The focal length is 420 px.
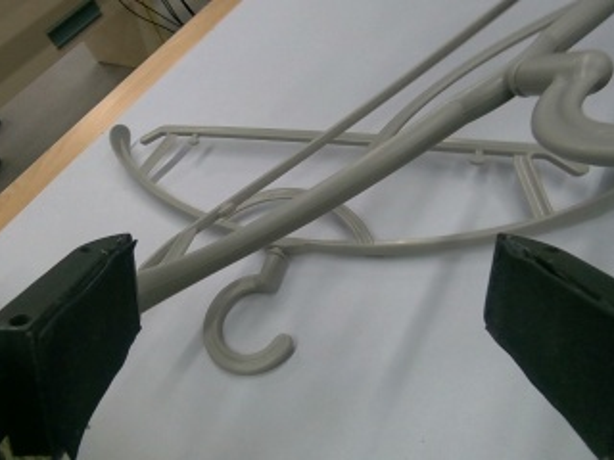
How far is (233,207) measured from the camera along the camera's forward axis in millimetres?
308

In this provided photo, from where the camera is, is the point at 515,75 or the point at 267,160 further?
the point at 267,160

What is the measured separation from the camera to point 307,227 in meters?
0.29

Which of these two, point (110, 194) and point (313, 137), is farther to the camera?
point (110, 194)

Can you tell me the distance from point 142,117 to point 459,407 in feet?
1.29

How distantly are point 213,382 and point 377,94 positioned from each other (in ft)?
0.84

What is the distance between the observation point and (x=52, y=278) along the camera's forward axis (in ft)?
0.23

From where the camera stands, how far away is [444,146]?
30.4 centimetres

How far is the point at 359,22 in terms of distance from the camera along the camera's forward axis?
44.4cm

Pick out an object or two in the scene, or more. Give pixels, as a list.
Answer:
- hanger bar (323, 181)

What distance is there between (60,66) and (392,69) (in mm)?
2209

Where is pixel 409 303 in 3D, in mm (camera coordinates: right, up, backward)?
(59, -43, -248)

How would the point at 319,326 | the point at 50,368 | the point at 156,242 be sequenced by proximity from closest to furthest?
the point at 50,368 → the point at 319,326 → the point at 156,242

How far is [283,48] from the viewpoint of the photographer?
1.469 ft

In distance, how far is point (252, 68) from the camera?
17.30 inches

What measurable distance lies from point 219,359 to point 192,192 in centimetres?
15.3

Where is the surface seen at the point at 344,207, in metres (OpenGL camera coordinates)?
(0.025, 0.015, -0.291)

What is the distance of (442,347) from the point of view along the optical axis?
0.23 m
